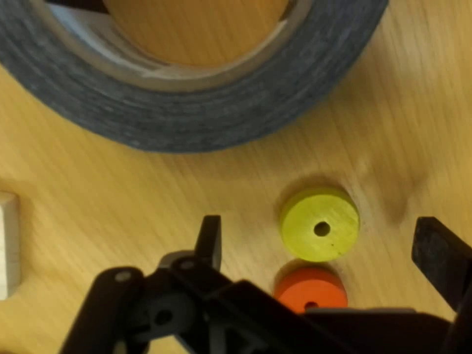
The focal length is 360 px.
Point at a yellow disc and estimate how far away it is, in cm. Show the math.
Pixel: (320, 222)
Opposite edges: (280, 224), (359, 224)
Apparent size = 359 − 280 = 79 px
Physical size ≈ 3.6 cm
Distance from the camera = focal length × physical size ÷ apparent size = 360 × 3.6 ÷ 79 = 16.4 cm
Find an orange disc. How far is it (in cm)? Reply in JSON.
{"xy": [309, 289], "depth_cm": 17.8}
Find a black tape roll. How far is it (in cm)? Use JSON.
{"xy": [173, 119], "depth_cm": 10.8}
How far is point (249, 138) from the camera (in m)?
0.11
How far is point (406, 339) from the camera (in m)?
0.09
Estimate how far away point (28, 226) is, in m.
0.18
